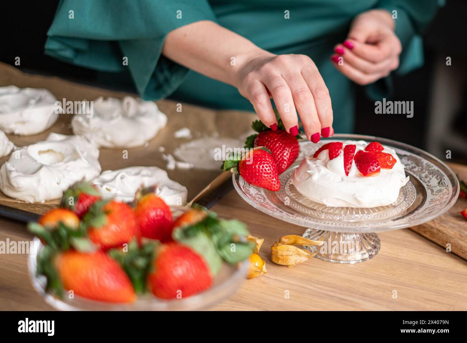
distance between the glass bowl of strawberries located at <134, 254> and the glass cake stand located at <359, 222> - 236 mm
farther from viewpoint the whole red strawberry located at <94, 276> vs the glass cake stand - the glass cake stand
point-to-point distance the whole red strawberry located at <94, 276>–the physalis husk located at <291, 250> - 236 mm
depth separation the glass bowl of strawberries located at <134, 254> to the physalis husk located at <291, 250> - 167 mm
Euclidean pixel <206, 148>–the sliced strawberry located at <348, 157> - 260 mm
